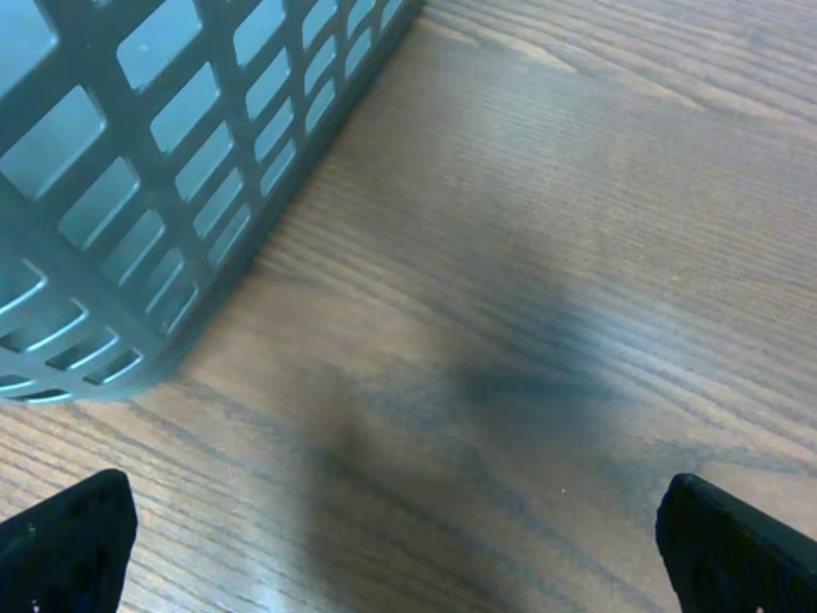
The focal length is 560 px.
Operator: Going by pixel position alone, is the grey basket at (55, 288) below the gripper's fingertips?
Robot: No.
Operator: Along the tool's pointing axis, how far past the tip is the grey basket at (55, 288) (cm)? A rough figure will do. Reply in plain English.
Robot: About 5 cm, forward only.
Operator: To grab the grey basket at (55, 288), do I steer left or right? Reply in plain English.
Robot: I'd say left.
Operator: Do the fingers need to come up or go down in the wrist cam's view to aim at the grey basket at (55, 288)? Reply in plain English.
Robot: Go up to aim at the grey basket at (55, 288).
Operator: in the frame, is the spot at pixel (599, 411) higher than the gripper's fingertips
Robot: Yes.
